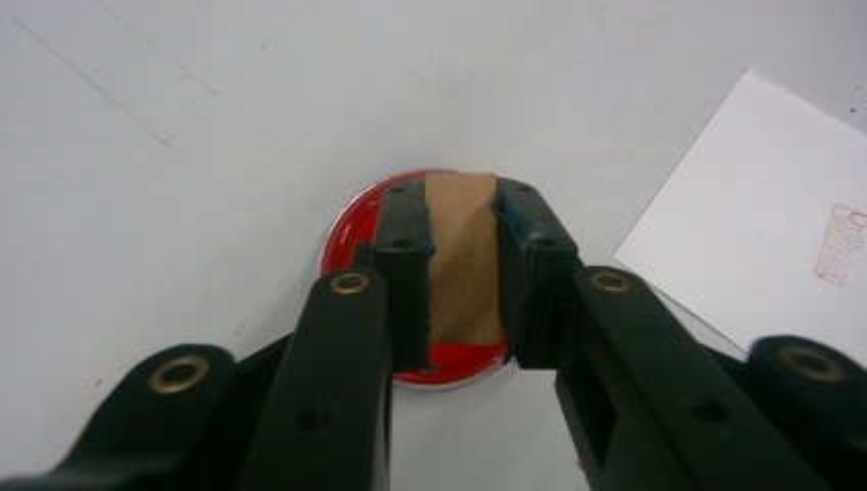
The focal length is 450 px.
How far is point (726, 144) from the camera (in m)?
0.181
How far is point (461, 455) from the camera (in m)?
0.152
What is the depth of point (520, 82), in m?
0.190
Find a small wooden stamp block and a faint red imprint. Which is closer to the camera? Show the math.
Small wooden stamp block: at (463, 254), depth ≈ 10.1 cm
Faint red imprint: at (841, 244), depth ≈ 16.9 cm
Comparison: 10.1 < 16.9
Closer: small wooden stamp block
